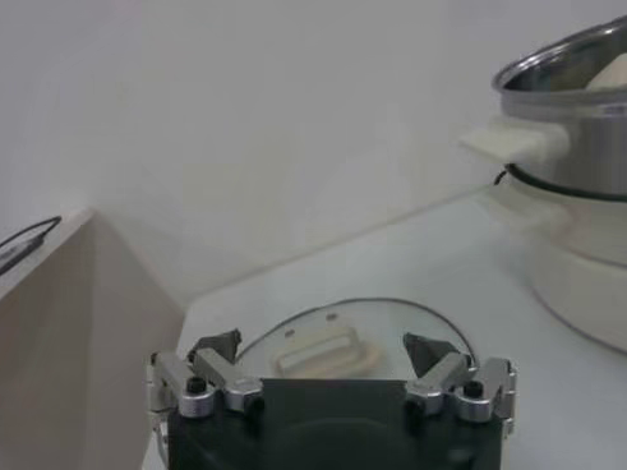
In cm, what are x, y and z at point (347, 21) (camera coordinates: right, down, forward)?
(4.8, -29.5, 58.0)

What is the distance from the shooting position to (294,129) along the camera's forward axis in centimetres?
62.8

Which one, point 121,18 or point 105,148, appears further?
point 105,148

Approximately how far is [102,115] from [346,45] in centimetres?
36.2

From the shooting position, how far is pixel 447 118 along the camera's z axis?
64.3cm

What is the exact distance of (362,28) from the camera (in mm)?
585

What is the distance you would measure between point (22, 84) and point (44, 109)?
39 mm

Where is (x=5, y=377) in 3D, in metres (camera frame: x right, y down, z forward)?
(-0.555, 0.256, 0.739)

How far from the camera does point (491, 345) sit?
0.401 metres

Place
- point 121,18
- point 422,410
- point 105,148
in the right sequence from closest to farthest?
1. point 422,410
2. point 121,18
3. point 105,148

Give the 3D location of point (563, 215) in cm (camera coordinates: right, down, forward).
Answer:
(18.8, -1.5, 31.7)

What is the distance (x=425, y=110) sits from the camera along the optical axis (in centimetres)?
63.6

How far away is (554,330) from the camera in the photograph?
1.282 feet

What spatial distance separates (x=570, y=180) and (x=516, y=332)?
167 mm

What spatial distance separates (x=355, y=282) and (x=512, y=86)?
0.304 m

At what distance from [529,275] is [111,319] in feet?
2.126

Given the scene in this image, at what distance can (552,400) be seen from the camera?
13.08 inches

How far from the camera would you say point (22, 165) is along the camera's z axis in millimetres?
612

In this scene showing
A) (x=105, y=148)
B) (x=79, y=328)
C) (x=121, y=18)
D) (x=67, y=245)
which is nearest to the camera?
(x=121, y=18)

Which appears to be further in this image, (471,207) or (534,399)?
(471,207)

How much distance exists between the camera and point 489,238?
56.0 centimetres

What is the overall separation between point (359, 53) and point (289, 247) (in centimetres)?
31.4
